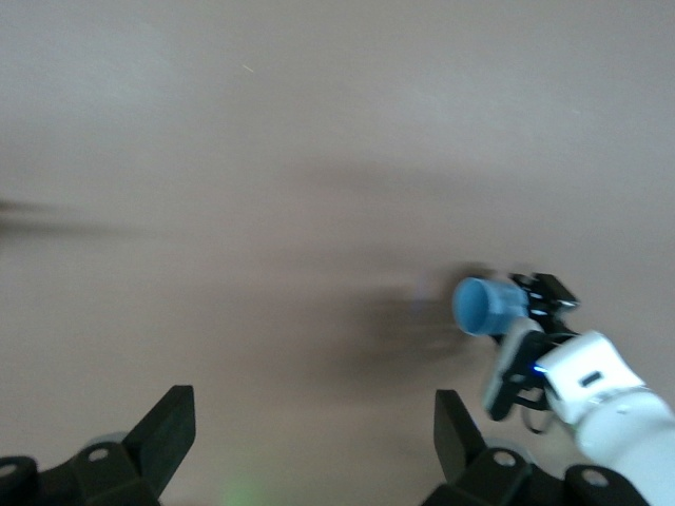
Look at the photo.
Is the small light-blue tapered plastic cup on the gripper's right or left side? Reply in plain English.
=> Going by the photo, right.
Along the tool's pointing axis, how far past the tip is the small light-blue tapered plastic cup? Reply in plain English.
=> 35 centimeters more.
